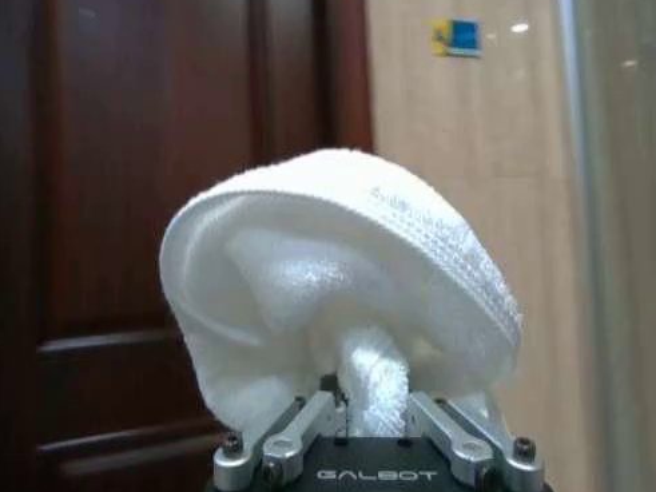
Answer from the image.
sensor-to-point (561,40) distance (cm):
102.9
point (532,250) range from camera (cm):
96.8
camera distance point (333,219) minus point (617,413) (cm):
-79.1
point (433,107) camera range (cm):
94.2
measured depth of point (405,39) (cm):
94.3
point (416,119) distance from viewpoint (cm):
93.1
